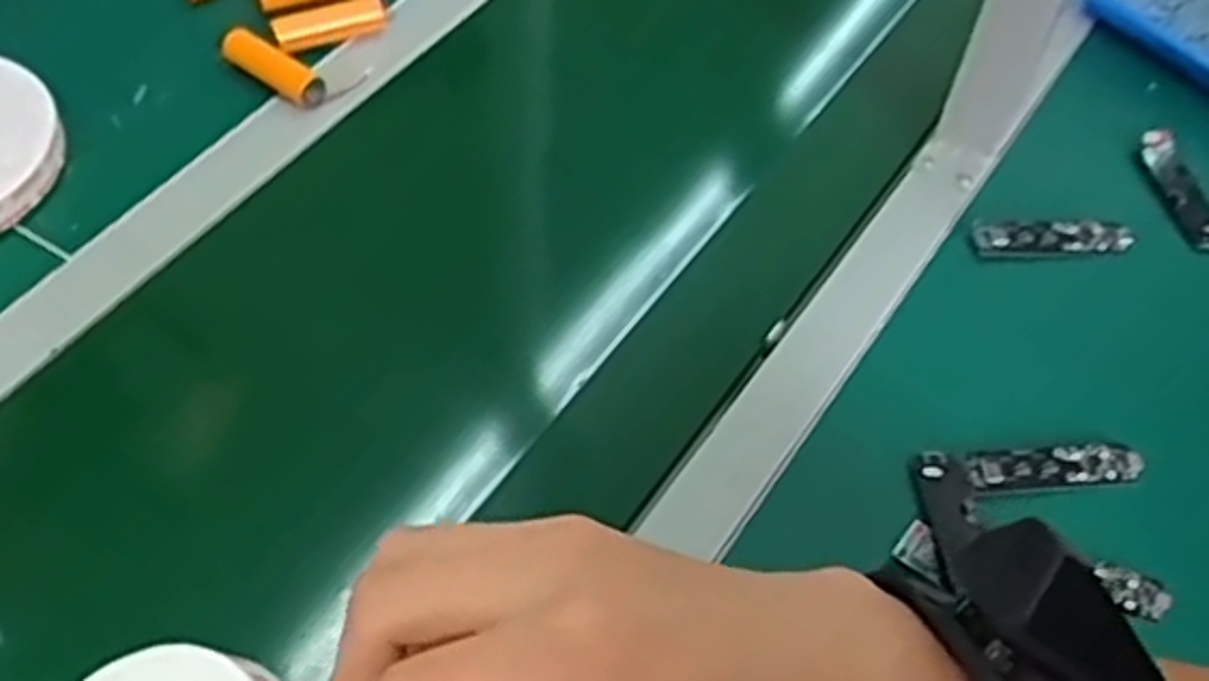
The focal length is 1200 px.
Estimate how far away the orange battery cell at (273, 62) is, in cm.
74.9
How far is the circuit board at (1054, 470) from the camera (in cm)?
61.6
